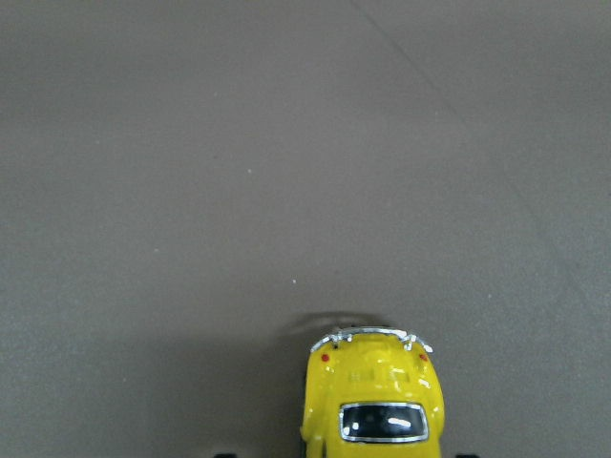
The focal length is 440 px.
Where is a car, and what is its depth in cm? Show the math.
Location: (374, 396)
Endpoints: (305, 392), (441, 392)
Apparent size = 441 - 305 = 136 px
Physical size ≈ 4.6 cm
Distance from the camera = focal length · physical size / apparent size = 440 · 4.6 / 136 = 14.9 cm
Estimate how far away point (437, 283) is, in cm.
17.2
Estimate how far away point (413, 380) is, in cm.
14.2
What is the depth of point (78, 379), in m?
0.167
